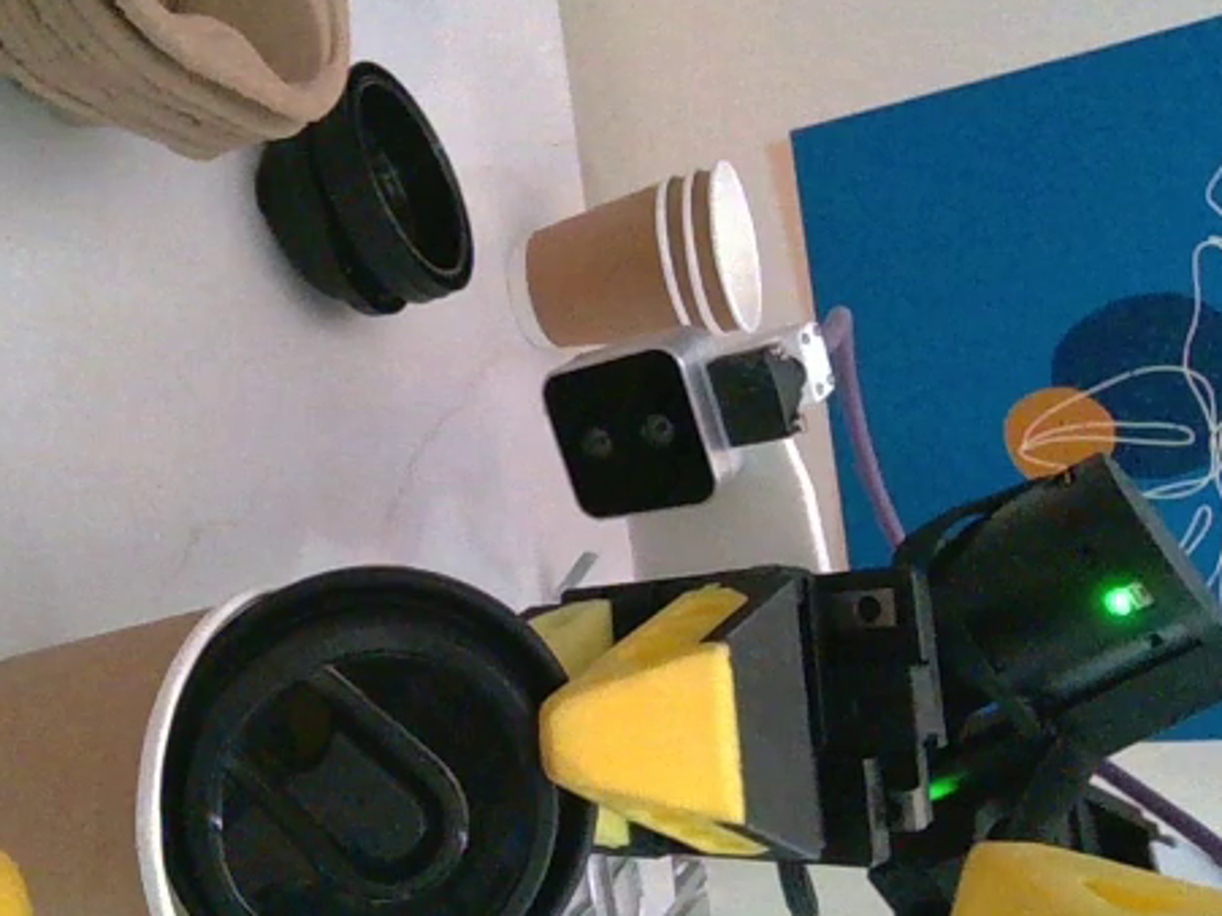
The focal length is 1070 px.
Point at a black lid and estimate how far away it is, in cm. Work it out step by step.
Position in the image: (364, 789)
Endpoints: (142, 791), (556, 791)
Size in the image = 556 − 142 = 414 px
True size ≈ 7.5 cm
Distance = focal length × true size ÷ size in the image = 1070 × 7.5 ÷ 414 = 19.4 cm
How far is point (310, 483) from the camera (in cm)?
39.2
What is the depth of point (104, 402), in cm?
30.8
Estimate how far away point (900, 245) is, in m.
0.687
